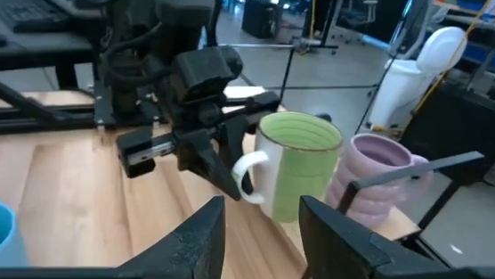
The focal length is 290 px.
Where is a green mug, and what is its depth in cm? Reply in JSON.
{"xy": [298, 168], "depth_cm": 26.6}
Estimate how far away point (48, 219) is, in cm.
38.8
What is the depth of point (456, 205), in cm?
186.1
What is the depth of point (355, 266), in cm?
6.6
